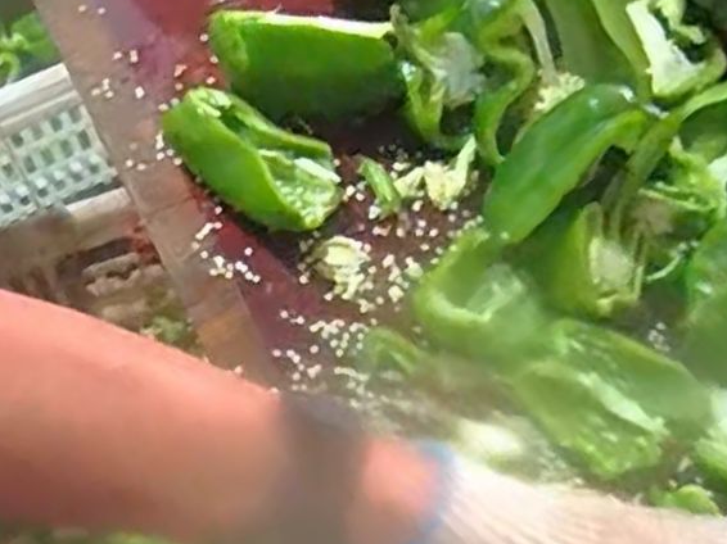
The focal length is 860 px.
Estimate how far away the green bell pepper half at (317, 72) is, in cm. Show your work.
Edge pixels: (217, 62), (400, 76)
Real span ≈ 10.1 cm
Span in pixels = √((400 - 217)² + (76 - 62)²) = 184 px
Distance = focal length · real span / span in pixels = 860 · 10.1 / 184 = 47.2 cm
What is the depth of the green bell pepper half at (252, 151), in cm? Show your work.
Edge pixels: (161, 115), (338, 207)
Real span ≈ 10.9 cm
Span in pixels = √((338 - 161)² + (207 - 115)²) = 199 px
Distance = focal length · real span / span in pixels = 860 · 10.9 / 199 = 47.1 cm
